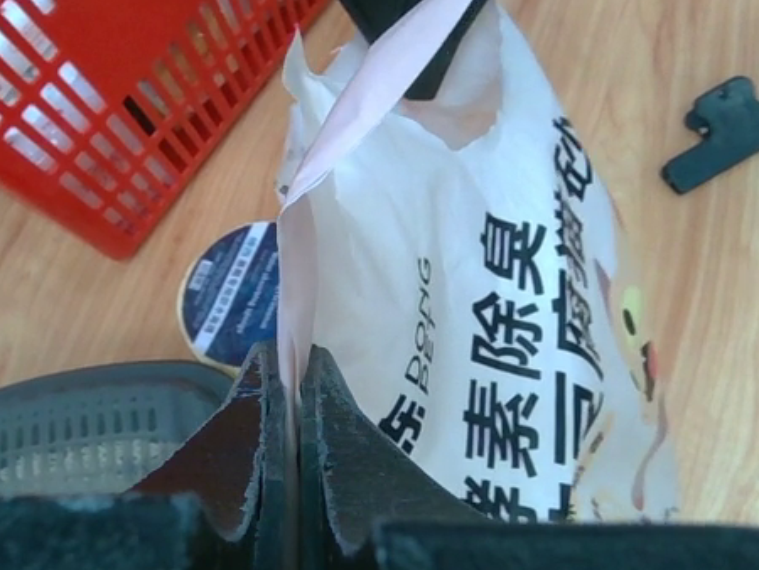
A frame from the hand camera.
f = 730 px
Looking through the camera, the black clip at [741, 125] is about 0.414m away.
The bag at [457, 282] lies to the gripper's right.
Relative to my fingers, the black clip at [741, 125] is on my right.
